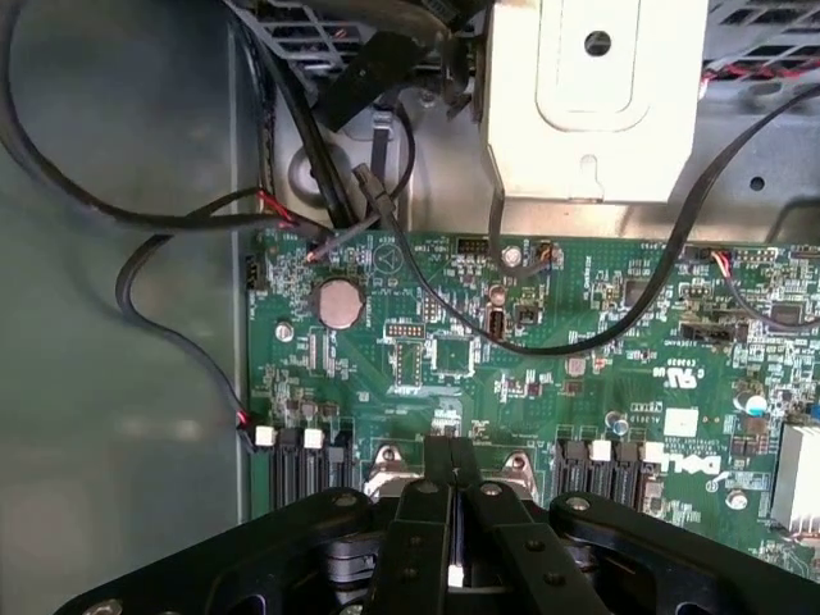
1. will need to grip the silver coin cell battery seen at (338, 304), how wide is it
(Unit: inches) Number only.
0.8
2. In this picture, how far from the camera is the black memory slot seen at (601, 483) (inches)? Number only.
8.5
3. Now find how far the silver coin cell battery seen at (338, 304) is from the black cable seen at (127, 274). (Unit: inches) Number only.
3.6
